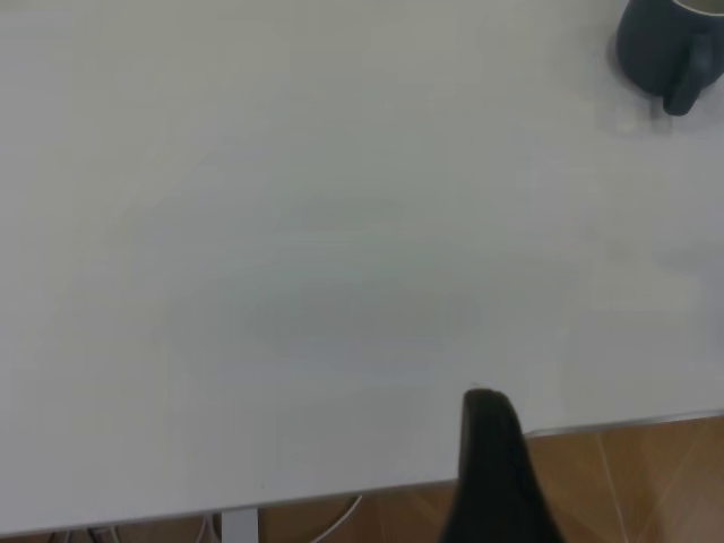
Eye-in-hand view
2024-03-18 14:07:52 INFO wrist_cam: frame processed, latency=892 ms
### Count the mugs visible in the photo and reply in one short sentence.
There is one mug.

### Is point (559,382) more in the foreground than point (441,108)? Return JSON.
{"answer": true}

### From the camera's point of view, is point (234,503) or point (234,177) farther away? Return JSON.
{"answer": "point (234,177)"}

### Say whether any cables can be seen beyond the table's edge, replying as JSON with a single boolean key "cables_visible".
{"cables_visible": true}

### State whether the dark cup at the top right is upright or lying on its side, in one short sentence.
The cup is upright.

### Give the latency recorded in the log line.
892 ms

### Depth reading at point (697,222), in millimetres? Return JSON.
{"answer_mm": 528}

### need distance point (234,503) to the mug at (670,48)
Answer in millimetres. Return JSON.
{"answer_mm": 441}

